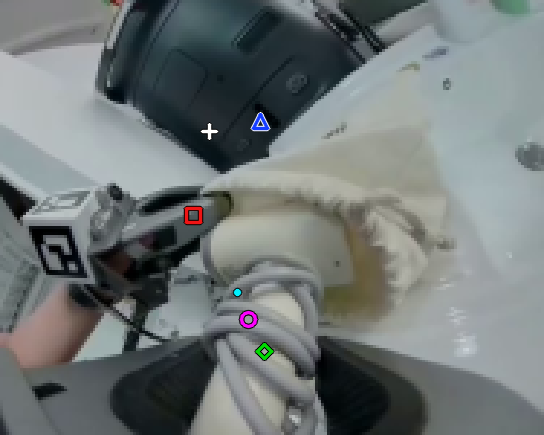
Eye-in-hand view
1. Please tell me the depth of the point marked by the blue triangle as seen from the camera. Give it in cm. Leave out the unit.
51.5
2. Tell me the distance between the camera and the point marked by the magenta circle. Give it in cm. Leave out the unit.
5.8
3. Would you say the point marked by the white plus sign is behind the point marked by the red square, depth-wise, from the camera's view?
Yes
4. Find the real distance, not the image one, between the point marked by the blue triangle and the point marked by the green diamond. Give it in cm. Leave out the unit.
56.4
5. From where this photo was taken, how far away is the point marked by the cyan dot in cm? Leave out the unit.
7.7
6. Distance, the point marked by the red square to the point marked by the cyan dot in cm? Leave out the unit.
9.8
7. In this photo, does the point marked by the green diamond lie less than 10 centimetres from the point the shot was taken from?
Yes
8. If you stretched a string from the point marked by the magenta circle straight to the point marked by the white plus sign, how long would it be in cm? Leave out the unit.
60.4
